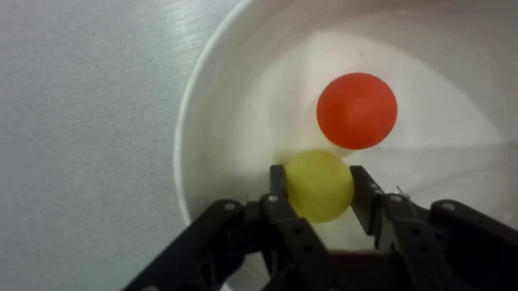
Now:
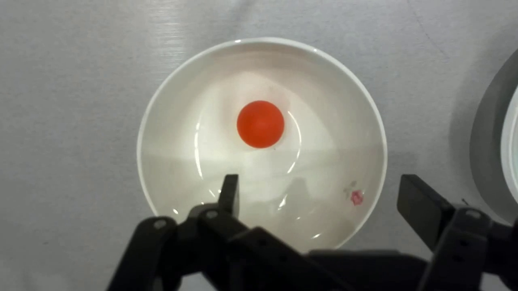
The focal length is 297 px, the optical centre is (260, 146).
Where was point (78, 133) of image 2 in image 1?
[103, 176]
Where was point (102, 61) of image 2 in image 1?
[116, 74]
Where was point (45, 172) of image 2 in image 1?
[73, 234]
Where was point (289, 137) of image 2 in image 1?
[400, 125]
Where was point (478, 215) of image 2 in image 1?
on the gripper
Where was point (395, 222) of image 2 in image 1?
out of view
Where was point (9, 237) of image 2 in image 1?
out of view
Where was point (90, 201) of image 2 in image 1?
[133, 264]
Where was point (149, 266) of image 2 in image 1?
on the gripper
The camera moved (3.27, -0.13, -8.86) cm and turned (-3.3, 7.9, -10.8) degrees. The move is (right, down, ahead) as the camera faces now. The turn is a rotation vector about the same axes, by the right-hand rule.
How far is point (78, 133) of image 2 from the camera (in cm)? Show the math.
In image 1: (103, 176)
Lens distortion: small
Corrected for the turn = (103, 176) rotated by (3.3, -7.9, 10.8) degrees = (45, 124)
Disparity in x = 45 - 78 = -33 px
Pixels from centre = 45 - 260 = -215 px
Depth = (focal length * move right - pixels from centre * move ahead) / disparity = (297 * 3.27 - (-215) * (-8.86)) / (-33) = (971.19 - 1904.9) / (-33) = -933.71 / (-33) = 28.3 cm
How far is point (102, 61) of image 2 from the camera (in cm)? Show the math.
In image 1: (116, 74)
Lens distortion: small
Corrected for the turn = (116, 74) rotated by (3.3, -7.9, 10.8) degrees = (78, 17)
Disparity in y = 17 - 61 = -44 px
Pixels from centre = 17 - 146 = -129 px
Depth = (focal length * move down - pixels from centre * move ahead) / disparity = (297 * (-0.13) - (-129) * (-8.86)) / (-44) = (-38.61 - 1142.94) / (-44) = -1181.55 / (-44) = 26.9 cm
